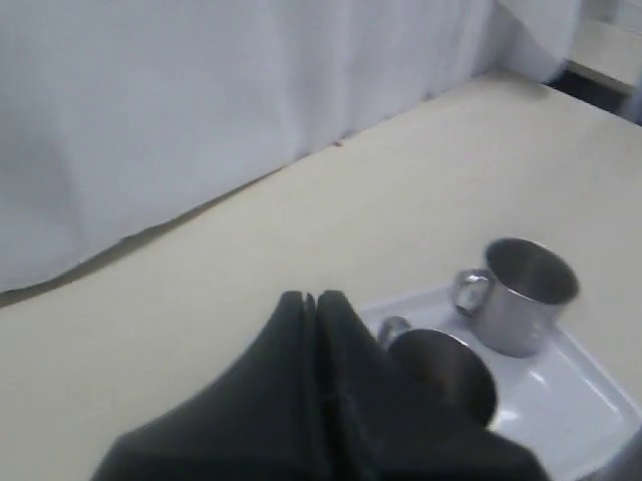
Which is closest to the camera between the tray at [567, 393] and the spot at [419, 143]?
Answer: The tray at [567, 393].
Need depth of the spot at [341, 280] from the camera. [centimeters]
Answer: About 51.5 cm.
Measure the spot at [496, 330] to the tray at [567, 393], straight line. [centimeters]
Answer: About 8.1 cm.
Looking at this photo, what's the depth of the spot at [119, 429], in centimeters?
Answer: About 36.5 cm.
Please estimate how far the spot at [23, 54] lies from the spot at [388, 325]. [centimeters]
Answer: About 37.0 cm.
Depth estimate for the spot at [529, 100], please. [centimeters]
Answer: About 96.6 cm.
For the spot at [388, 325] and the spot at [23, 54], which is farther from the camera?
Answer: The spot at [388, 325].
